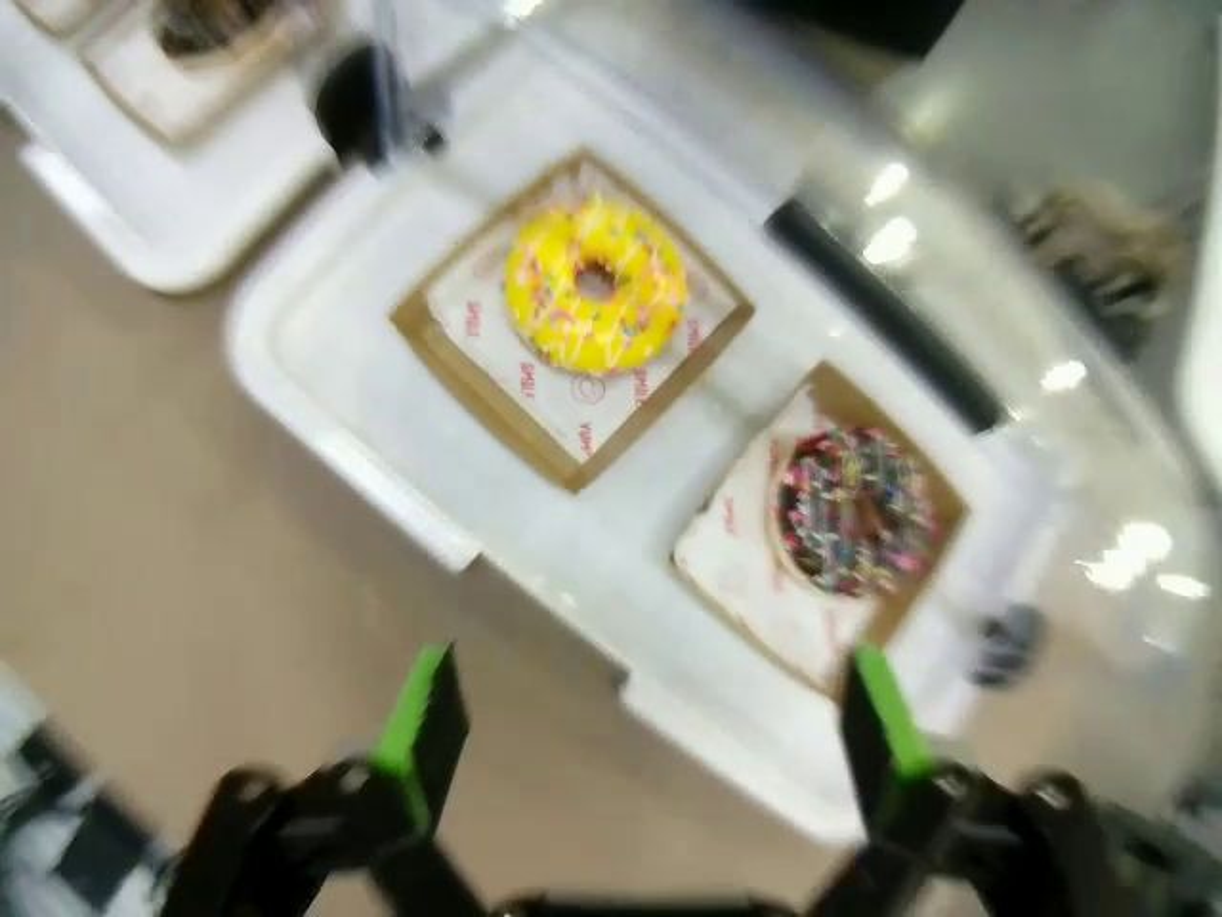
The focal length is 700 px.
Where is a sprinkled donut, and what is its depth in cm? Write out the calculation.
Location: (854, 514)
Endpoints: (842, 429), (862, 592)
Size in the image = √((862 - 842)² + (592 - 429)²) = 164 px
Actual size ≈ 8.7 cm
Depth = focal length × actual size / size in the image = 700 × 8.7 / 164 = 37.1 cm
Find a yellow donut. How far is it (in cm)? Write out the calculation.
Location: (596, 335)
Endpoints: (510, 311), (680, 265)
Size in the image = √((680 - 510)² + (311 - 265)²) = 176 px
Actual size ≈ 8.9 cm
Depth = focal length × actual size / size in the image = 700 × 8.9 / 176 = 35.4 cm
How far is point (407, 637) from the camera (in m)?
0.34
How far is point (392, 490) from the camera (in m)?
0.32
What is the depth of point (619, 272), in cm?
34.0
